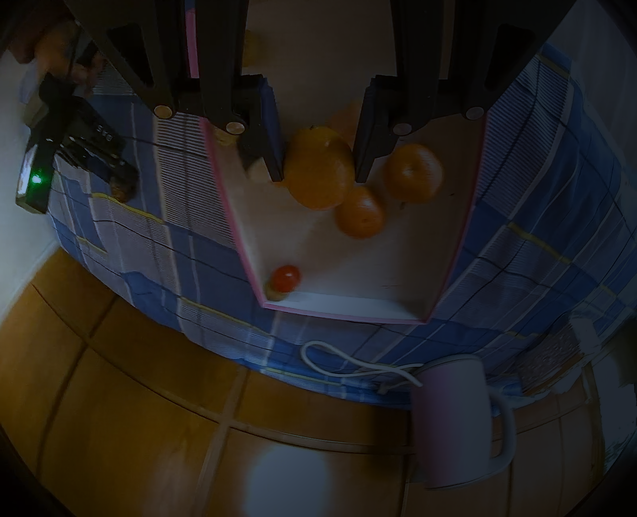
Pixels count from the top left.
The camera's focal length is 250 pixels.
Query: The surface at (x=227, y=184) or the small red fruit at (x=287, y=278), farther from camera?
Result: small red fruit at (x=287, y=278)
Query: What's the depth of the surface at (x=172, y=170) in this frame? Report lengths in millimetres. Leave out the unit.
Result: 215
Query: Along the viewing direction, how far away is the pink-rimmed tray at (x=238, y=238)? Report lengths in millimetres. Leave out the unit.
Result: 215
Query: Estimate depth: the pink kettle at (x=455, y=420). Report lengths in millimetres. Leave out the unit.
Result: 257
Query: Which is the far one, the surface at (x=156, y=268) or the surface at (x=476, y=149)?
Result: surface at (x=156, y=268)
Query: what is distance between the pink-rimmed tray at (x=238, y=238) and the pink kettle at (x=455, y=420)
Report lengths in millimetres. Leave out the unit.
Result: 402
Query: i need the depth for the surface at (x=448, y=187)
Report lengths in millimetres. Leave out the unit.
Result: 173
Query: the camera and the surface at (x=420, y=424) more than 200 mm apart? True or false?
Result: true
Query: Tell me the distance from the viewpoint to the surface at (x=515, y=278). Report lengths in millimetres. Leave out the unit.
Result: 220
